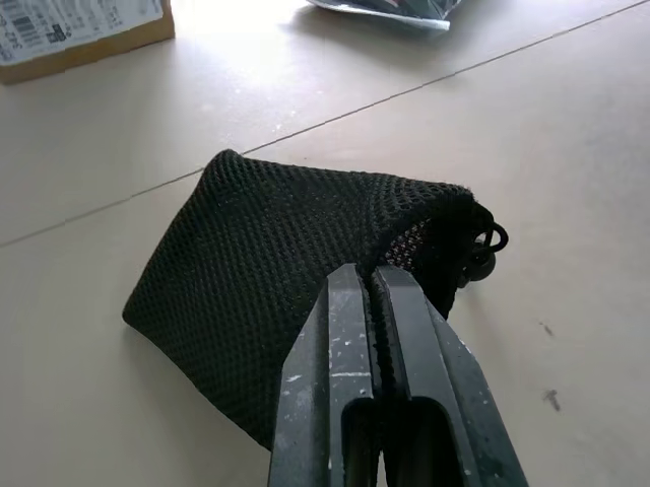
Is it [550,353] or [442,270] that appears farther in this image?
[550,353]

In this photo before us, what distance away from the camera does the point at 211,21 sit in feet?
1.14

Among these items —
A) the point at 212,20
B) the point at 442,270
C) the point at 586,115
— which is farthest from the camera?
the point at 212,20

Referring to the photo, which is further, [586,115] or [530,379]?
[586,115]

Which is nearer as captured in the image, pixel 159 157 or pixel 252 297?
pixel 252 297

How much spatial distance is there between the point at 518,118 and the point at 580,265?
12.1cm

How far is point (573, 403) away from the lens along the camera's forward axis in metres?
0.17

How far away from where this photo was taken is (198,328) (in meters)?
0.14

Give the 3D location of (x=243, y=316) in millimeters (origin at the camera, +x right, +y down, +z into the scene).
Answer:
(-26, 22, 126)

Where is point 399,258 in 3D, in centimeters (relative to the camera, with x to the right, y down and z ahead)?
(2.2, 0.3, 11.5)

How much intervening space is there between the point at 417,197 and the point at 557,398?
122 millimetres

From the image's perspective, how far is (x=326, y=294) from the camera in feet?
0.26

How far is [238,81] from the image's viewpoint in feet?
0.97

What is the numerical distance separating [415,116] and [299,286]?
0.20 metres

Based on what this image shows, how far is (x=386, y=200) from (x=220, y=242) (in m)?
0.06

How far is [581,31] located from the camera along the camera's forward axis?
0.35 meters

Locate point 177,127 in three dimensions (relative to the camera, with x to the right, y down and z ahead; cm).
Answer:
(-9.8, -8.1, 26.6)

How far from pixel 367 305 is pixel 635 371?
0.17 metres

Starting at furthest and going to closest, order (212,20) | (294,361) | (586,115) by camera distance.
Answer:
(212,20), (586,115), (294,361)

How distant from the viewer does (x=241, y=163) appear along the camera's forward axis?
163mm

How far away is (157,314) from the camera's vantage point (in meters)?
0.15

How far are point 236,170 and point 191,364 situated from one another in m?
0.08

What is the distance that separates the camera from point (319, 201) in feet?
0.45
